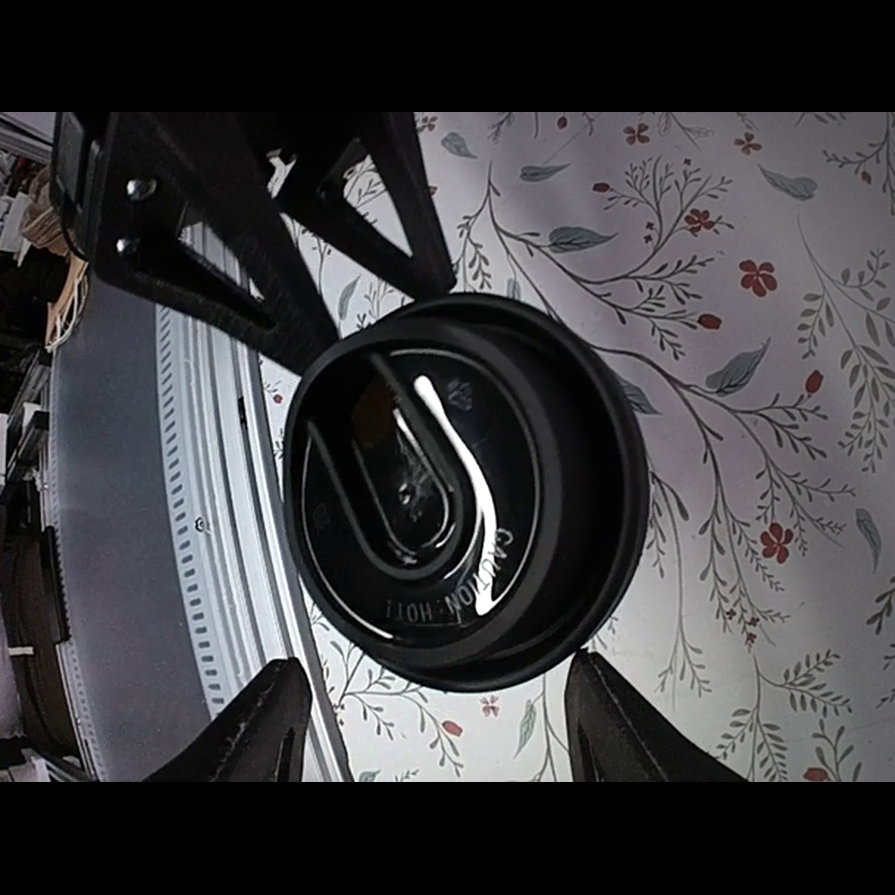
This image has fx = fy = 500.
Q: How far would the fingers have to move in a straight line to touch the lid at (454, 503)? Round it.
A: 4 centimetres
